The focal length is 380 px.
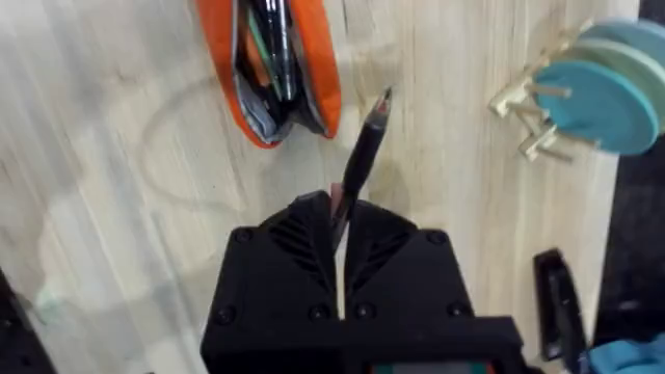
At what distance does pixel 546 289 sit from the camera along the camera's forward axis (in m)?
0.492

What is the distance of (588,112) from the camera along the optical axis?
14.12 inches

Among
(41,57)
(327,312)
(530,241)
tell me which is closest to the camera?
(327,312)

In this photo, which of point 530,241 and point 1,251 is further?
point 530,241

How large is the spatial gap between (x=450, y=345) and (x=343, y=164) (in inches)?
12.01

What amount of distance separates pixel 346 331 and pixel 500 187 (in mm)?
388

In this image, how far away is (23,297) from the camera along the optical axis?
0.393m

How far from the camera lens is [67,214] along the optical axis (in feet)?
1.223

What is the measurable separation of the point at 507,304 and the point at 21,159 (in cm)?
57.7

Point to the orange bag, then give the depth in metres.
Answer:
(272, 63), 0.324 metres

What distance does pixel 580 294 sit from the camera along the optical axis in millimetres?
533

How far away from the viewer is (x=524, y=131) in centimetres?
42.8

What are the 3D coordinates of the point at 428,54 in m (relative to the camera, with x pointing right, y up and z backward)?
(0.091, 0.127, -0.380)

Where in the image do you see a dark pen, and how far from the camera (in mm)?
[366, 156], 185 mm

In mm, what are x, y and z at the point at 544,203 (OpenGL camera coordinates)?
(255, -26, -467)

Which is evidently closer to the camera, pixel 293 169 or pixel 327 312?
pixel 327 312

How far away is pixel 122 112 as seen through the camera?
350 millimetres

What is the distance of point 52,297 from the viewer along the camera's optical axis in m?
0.399

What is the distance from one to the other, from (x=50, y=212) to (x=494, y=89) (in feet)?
1.528
